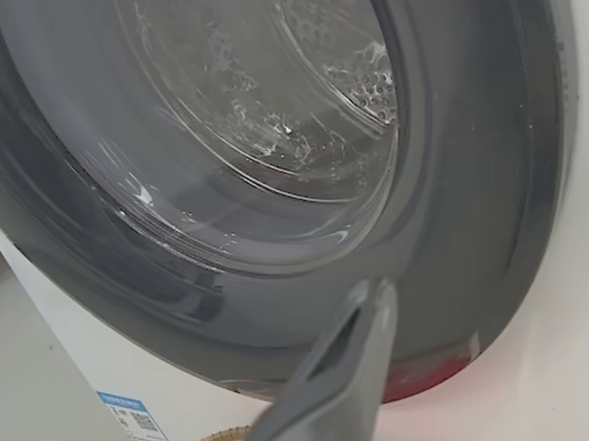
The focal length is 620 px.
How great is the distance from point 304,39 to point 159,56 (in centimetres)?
11.9

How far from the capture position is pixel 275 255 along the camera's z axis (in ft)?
1.521

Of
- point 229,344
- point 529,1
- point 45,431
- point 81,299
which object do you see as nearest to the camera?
point 529,1

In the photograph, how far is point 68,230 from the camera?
53.6cm

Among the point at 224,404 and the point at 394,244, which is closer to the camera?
the point at 394,244

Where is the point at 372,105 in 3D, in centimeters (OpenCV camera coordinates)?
(4.6, -6.8, 37.3)

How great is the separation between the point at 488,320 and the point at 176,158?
27.2 cm

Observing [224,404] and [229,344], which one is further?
[224,404]

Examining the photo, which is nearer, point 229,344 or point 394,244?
point 394,244

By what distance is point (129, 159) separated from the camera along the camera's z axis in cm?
52.2

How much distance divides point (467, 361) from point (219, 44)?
25.0 cm

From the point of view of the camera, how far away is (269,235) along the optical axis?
18.45 inches

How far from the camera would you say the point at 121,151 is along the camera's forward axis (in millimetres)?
522

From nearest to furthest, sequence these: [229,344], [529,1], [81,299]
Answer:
[529,1], [229,344], [81,299]

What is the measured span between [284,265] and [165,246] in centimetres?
10.5

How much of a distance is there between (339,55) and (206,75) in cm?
11.0

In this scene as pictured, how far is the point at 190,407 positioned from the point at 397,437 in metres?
0.224

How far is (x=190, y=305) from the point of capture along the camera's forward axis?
0.490m

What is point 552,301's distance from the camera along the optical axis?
13.56 inches

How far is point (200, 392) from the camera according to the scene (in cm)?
59.8

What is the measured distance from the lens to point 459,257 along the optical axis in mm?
323

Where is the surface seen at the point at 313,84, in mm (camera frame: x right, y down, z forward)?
(13, -82, 395)

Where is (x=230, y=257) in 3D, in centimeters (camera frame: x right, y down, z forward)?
(-4.4, 2.8, 48.8)
